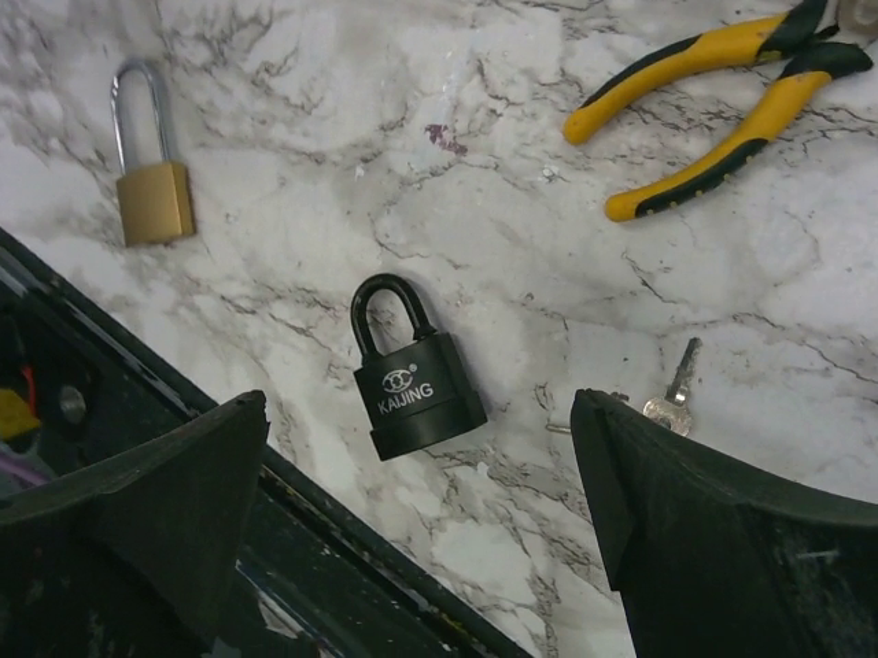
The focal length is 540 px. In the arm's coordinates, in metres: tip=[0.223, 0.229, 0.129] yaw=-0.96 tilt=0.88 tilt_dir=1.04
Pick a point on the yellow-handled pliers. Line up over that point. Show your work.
Yellow-handled pliers: pixel (797, 34)
Where the gripper would land: (541, 354)
Error right in the image ≈ 0.095 m
Error up in the image ≈ 0.117 m
Image right, in the arm's axes = (cos(yaw), sin(yaw)) = (cos(-0.96), sin(-0.96)) = (0.574, -0.819)
Image up, in the arm's axes = (-sin(yaw), cos(yaw)) = (0.819, 0.574)
Move = error right · image right + error up · image up = 0.095 · (0.574, -0.819) + 0.117 · (0.819, 0.574) = (0.150, -0.011) m
Target = tip + move = (0.223, 0.229) + (0.150, -0.011) = (0.373, 0.218) m
Length of the move = √(0.150² + (-0.011)²) = 0.150 m
Lined up to begin with (within 0.02 m)? 0.150 ≥ 0.02, so no
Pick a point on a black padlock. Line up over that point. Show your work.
Black padlock: pixel (421, 400)
Where the gripper would land: (541, 354)
Error right in the image ≈ -0.049 m
Error up in the image ≈ -0.022 m
Image right, in the arm's axes = (cos(yaw), sin(yaw)) = (cos(-0.96), sin(-0.96)) = (0.574, -0.819)
Image up, in the arm's axes = (-sin(yaw), cos(yaw)) = (0.819, 0.574)
Move = error right · image right + error up · image up = -0.049 · (0.574, -0.819) + (-0.022) · (0.819, 0.574) = (-0.046, 0.028) m
Target = tip + move = (0.223, 0.229) + (-0.046, 0.028) = (0.177, 0.257) m
Length of the move = √((-0.046)² + 0.028²) = 0.054 m
Lined up to begin with (within 0.02 m)? 0.054 ≥ 0.02, so no
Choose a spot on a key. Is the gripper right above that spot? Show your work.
Key: pixel (668, 410)
Where the gripper would land: (541, 354)
Error right in the image ≈ 0.056 m
Error up in the image ≈ -0.022 m
Image right, in the arm's axes = (cos(yaw), sin(yaw)) = (cos(-0.96), sin(-0.96)) = (0.574, -0.819)
Image up, in the arm's axes = (-sin(yaw), cos(yaw)) = (0.819, 0.574)
Move = error right · image right + error up · image up = 0.056 · (0.574, -0.819) + (-0.022) · (0.819, 0.574) = (0.014, -0.058) m
Target = tip + move = (0.223, 0.229) + (0.014, -0.058) = (0.237, 0.171) m
Length of the move = √(0.014² + (-0.058)²) = 0.060 m
Lined up (within 0.02 m)? 0.060 ≥ 0.02, so no
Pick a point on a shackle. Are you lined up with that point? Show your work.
Shackle: pixel (132, 65)
Where the gripper would land: (541, 354)
Error right in the image ≈ -0.265 m
Error up in the image ≈ 0.176 m
Image right, in the arm's axes = (cos(yaw), sin(yaw)) = (cos(-0.96), sin(-0.96)) = (0.574, -0.819)
Image up, in the arm's axes = (-sin(yaw), cos(yaw)) = (0.819, 0.574)
Move = error right · image right + error up · image up = -0.265 · (0.574, -0.819) + 0.176 · (0.819, 0.574) = (-0.008, 0.318) m
Target = tip + move = (0.223, 0.229) + (-0.008, 0.318) = (0.215, 0.547) m
Length of the move = √((-0.008)² + 0.318²) = 0.318 m
Lined up (within 0.02 m)? 0.318 ≥ 0.02, so no
